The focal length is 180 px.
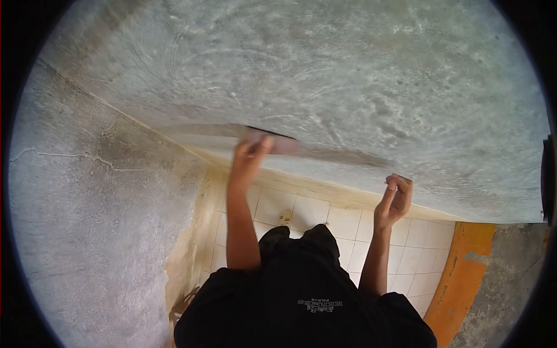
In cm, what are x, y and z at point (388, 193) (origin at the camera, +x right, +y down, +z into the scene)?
(19.7, 2.4, 29.2)

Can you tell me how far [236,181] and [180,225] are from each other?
34.49 inches

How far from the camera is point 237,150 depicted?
0.347 metres

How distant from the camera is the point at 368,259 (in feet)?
1.235

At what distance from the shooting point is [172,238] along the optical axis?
90.8 centimetres

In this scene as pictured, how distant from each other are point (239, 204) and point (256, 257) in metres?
0.149

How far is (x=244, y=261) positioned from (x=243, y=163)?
0.238 metres

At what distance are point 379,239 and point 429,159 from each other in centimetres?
20.6

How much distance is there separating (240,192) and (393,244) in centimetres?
165.4

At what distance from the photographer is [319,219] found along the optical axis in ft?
4.859

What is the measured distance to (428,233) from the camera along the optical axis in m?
1.406

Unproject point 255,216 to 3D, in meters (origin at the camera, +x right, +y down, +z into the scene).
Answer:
(-0.230, 0.298, 1.466)

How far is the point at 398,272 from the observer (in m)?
1.354

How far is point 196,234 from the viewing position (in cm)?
124.4

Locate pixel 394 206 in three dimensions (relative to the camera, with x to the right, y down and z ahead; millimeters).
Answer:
(222, 51, 300)

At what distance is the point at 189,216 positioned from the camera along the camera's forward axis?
107.5 cm

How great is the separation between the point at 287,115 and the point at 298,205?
1.283 m

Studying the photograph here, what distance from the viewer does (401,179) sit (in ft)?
0.881
